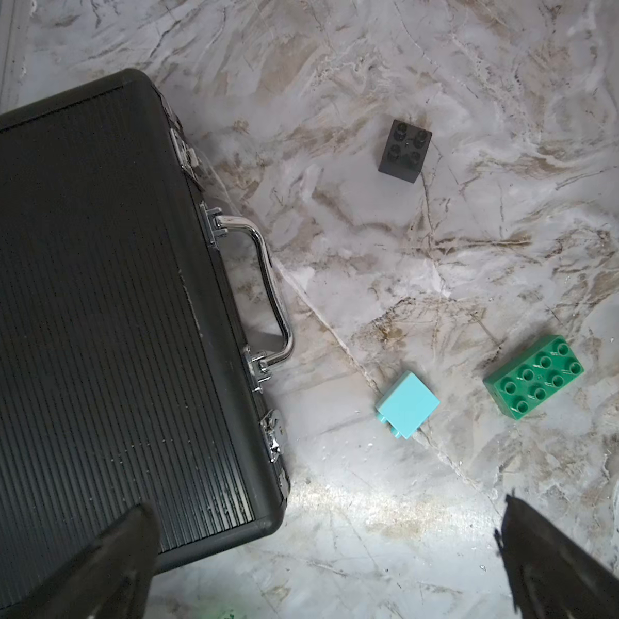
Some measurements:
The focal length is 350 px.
<question>Are the gripper and the light blue brick aligned to within 2 inches? (Y/N)</question>
<answer>N</answer>
<question>how far to strafe and how far to raise or lower to aim at the black case seen at (40, 226)
Report lengths in inches.</question>
<answer>left 7.2 inches, up 1.5 inches</answer>
